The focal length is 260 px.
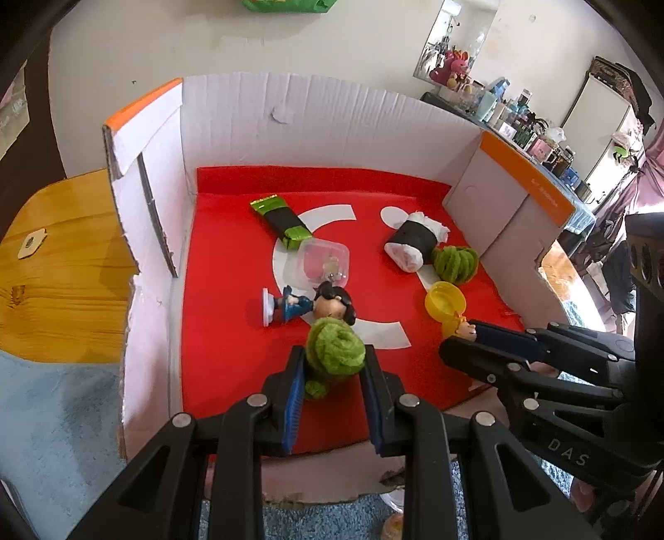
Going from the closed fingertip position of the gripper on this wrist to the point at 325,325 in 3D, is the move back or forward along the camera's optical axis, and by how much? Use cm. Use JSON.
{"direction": "back", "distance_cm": 2.1}

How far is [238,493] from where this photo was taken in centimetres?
4.2

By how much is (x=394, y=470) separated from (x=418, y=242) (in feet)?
0.522

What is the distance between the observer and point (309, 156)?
0.192 m

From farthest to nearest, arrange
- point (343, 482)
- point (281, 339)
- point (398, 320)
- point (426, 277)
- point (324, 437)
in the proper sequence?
point (426, 277), point (398, 320), point (281, 339), point (324, 437), point (343, 482)

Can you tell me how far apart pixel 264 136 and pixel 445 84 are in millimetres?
1219

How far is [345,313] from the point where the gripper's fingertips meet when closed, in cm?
2.4

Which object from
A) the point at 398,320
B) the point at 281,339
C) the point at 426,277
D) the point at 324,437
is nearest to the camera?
the point at 324,437

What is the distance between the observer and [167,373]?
0.354 ft

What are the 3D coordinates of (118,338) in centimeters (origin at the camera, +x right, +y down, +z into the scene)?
(-13.5, 3.1, 11.6)

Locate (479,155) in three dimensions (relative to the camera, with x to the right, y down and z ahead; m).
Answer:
(0.152, -0.137, 0.206)

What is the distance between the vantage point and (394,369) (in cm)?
14.1

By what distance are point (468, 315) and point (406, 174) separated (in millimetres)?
148

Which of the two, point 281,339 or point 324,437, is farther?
point 281,339

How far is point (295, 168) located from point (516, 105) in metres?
1.392

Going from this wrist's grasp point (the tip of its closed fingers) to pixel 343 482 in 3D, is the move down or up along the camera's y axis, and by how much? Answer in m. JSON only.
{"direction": "down", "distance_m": 0.038}

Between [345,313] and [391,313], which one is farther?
[391,313]

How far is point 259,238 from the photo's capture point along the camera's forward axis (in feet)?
0.580

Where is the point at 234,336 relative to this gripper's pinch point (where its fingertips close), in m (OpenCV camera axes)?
(-0.055, -0.008, 0.002)

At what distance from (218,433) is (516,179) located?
26.9 centimetres

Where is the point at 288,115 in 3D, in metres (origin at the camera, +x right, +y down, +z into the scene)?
(-0.034, -0.131, 0.159)

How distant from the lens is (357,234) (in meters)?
0.204

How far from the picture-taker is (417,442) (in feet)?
0.194

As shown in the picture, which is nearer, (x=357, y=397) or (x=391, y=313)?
(x=357, y=397)

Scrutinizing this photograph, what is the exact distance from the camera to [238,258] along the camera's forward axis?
163mm

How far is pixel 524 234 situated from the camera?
177 millimetres

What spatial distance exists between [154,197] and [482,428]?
17.0 centimetres
